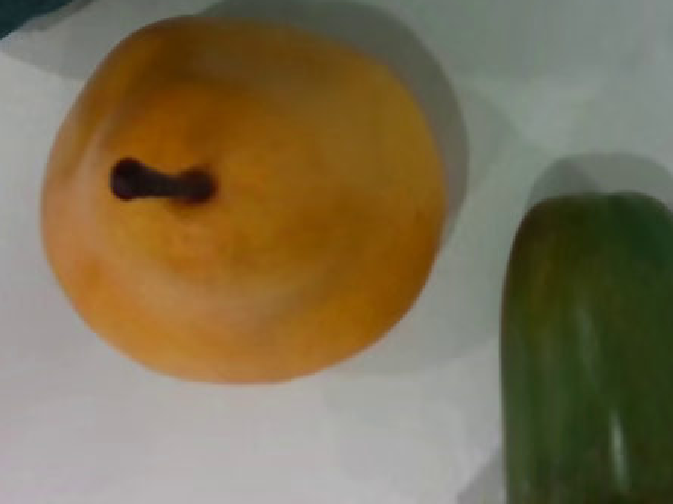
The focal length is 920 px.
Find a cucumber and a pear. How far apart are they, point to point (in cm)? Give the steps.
Cucumber: at (625, 358), depth ≈ 16.4 cm
Pear: at (244, 201), depth ≈ 14.5 cm
Offset across the image ≈ 7.1 cm
Depth offset = 16.4 - 14.5 = 1.9 cm
Straight-line distance = √(offset across the image² + depth offset²) = √(7.1² + 1.9²) = 7.3 cm
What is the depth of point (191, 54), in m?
0.166
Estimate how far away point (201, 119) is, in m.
0.148
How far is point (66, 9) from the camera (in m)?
0.233
